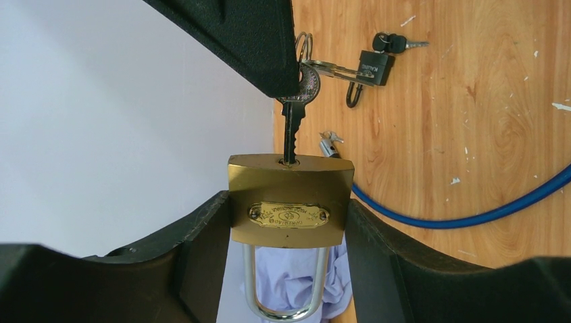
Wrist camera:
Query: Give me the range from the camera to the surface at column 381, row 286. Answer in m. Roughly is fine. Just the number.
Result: 0.08
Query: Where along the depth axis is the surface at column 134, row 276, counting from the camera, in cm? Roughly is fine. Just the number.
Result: 5
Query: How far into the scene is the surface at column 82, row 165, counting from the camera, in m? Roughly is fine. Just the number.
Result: 0.56
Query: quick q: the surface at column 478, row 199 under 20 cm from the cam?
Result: No
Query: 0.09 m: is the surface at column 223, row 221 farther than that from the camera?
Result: Yes
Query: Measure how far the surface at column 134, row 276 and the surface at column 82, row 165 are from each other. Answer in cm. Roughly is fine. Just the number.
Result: 62
